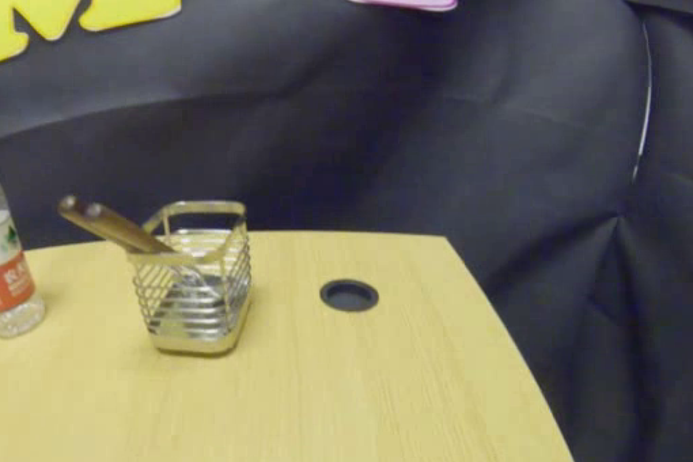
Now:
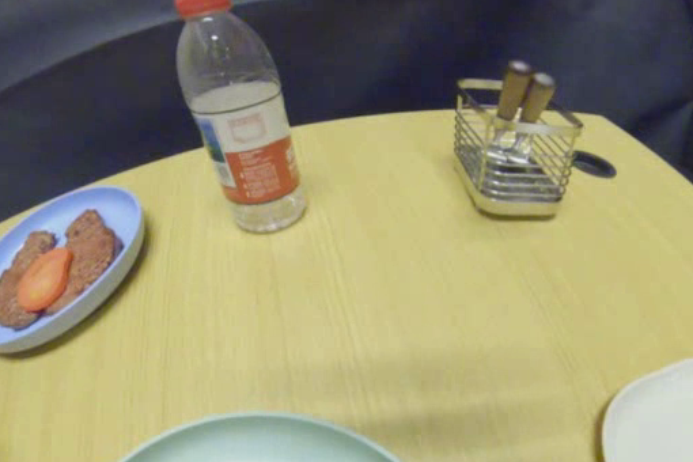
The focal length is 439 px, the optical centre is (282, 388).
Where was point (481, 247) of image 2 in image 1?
[125, 379]
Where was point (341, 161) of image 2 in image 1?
[108, 279]
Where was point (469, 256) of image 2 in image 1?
[106, 383]
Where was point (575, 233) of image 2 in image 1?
[232, 374]
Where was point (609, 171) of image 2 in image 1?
[368, 304]
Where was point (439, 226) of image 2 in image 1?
[111, 352]
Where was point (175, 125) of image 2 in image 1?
[52, 220]
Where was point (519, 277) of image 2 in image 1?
[128, 410]
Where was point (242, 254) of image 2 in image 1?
out of view
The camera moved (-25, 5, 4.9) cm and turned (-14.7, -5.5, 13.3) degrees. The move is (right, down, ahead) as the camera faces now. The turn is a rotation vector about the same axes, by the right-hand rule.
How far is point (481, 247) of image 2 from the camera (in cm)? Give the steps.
Match in image 1: (125, 379)
Lens distortion: too large to triangulate
Estimated depth ≈ 28.6 cm
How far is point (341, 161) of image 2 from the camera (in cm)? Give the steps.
Match in image 1: (108, 279)
Lens distortion: too large to triangulate
Estimated depth ≈ 37.4 cm
